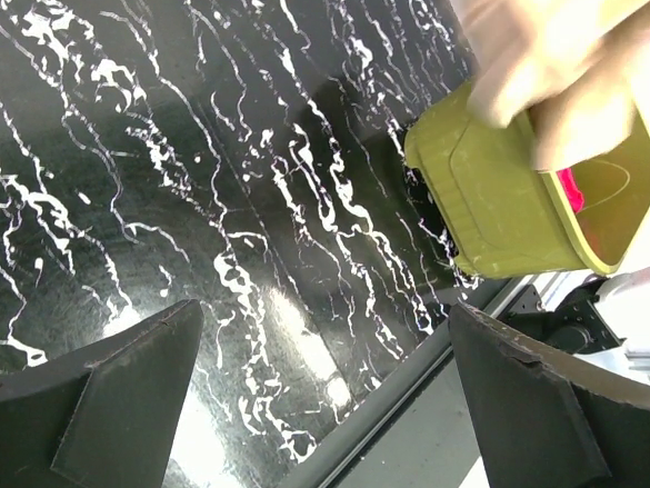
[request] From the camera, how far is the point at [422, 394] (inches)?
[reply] Somewhere near 19.3 inches.
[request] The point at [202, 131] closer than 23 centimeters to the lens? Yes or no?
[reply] No
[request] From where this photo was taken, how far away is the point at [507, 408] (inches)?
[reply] I'd estimate 4.0 inches.
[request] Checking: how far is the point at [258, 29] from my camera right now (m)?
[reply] Maybe 0.473 meters.
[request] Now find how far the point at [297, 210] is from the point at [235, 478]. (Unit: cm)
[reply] Somewhere around 25.3 centimeters.
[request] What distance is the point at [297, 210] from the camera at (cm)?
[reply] 45.0 centimeters or so.
